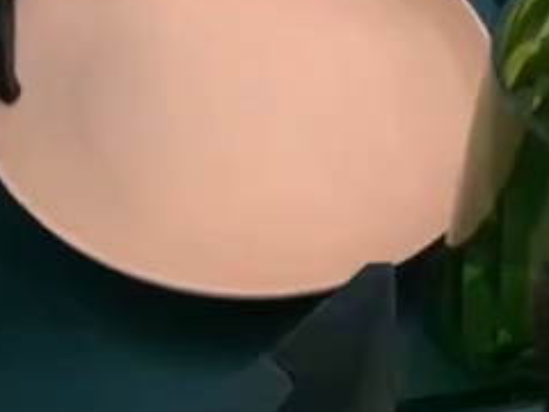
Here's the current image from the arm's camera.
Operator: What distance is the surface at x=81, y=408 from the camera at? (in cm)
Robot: 29.4 centimetres
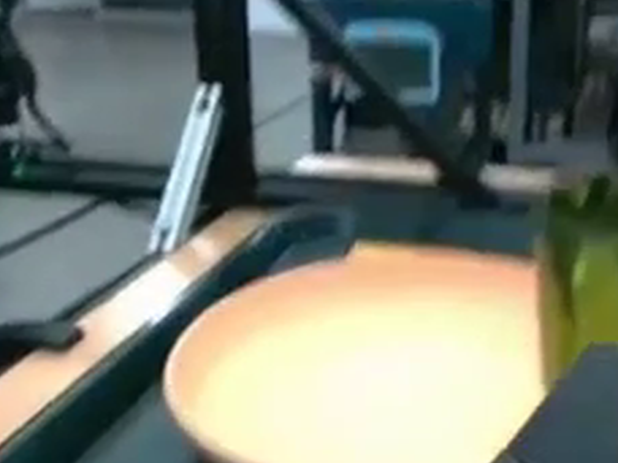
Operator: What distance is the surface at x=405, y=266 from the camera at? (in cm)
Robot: 54.6 centimetres
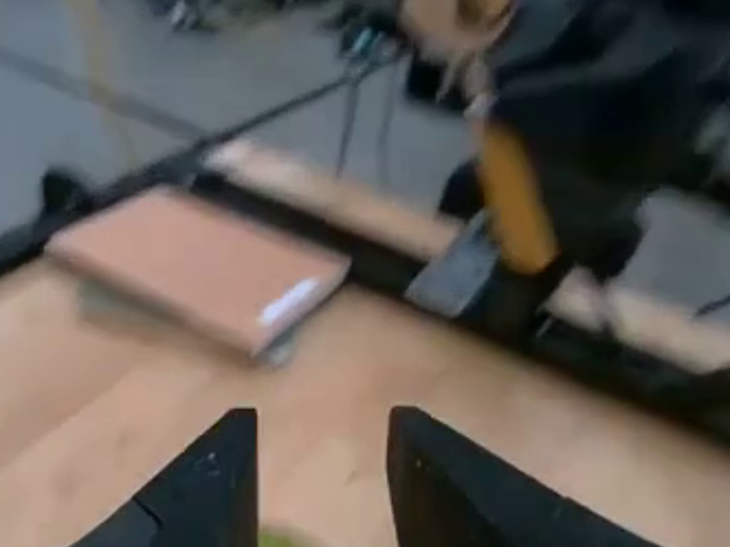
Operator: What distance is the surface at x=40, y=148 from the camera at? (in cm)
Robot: 257.1 centimetres
